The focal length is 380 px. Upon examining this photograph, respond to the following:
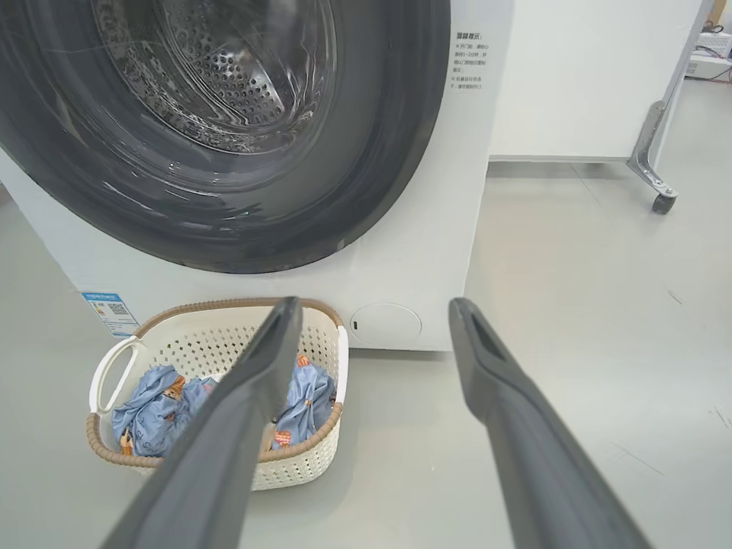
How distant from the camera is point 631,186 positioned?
101.4cm

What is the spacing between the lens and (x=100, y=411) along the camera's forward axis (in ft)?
1.29

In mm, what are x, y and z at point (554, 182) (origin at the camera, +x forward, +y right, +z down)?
(1037, 521, -254)

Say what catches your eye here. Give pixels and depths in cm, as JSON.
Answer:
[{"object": "basket", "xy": [216, 344], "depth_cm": 54.9}]

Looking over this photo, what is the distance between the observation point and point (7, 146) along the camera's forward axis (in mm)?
358

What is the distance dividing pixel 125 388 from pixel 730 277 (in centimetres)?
106.2

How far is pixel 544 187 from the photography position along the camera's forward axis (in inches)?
40.08

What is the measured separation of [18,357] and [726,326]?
1227 millimetres

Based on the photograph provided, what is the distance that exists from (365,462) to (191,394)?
9.43 inches

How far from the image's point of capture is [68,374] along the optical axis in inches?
23.33

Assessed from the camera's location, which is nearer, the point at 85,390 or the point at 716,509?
the point at 716,509

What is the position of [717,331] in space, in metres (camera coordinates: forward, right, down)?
(0.631, 0.601, 0.097)

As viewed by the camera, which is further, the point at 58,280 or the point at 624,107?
the point at 624,107

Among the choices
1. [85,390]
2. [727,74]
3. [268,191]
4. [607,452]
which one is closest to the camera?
[268,191]

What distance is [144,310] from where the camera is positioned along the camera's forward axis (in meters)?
0.56

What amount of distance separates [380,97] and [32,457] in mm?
644

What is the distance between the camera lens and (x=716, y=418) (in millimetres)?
514

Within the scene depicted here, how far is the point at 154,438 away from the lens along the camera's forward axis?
15.20 inches
